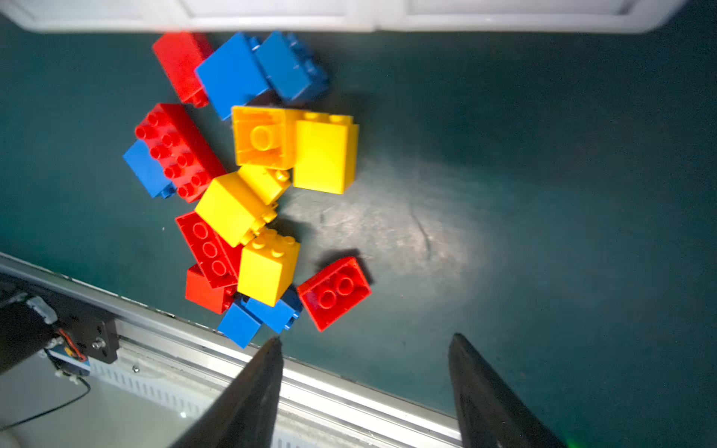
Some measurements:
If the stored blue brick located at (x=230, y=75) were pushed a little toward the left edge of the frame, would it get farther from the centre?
Yes.
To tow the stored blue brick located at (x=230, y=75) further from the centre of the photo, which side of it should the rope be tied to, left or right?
Left.
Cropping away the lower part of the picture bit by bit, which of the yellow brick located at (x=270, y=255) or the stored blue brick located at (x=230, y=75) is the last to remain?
The stored blue brick.
